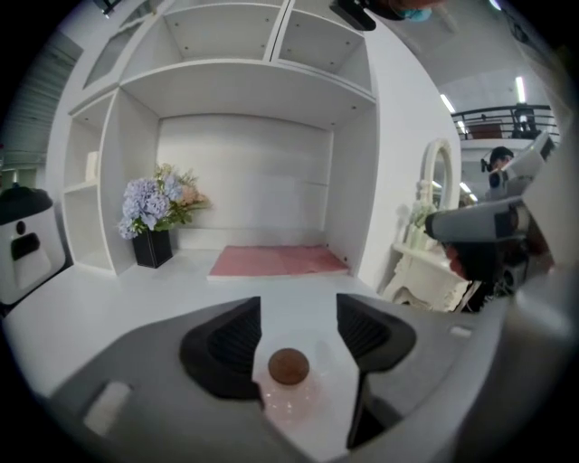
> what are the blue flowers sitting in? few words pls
a black vase
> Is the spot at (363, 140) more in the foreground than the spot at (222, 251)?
Yes.
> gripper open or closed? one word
open
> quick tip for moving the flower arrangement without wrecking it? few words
grip the vase, not the blooms
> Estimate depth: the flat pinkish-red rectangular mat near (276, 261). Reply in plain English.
Depth: 40.6 centimeters.
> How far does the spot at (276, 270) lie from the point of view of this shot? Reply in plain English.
It's 35.6 centimeters away.
